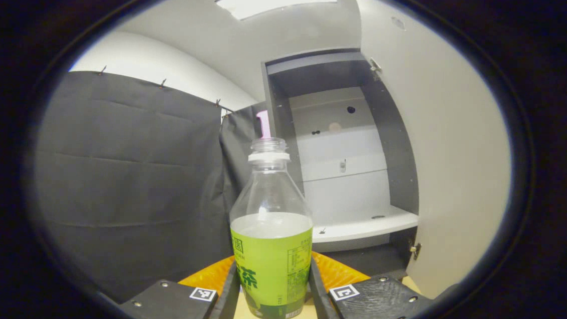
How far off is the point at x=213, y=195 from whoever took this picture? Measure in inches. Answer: 39.8 in
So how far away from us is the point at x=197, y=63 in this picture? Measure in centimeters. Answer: 163.4 cm
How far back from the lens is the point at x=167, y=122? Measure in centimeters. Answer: 85.7 cm
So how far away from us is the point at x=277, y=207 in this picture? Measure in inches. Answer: 3.7 in
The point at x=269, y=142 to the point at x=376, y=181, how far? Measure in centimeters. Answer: 62.3 cm
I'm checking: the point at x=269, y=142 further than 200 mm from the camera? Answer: no
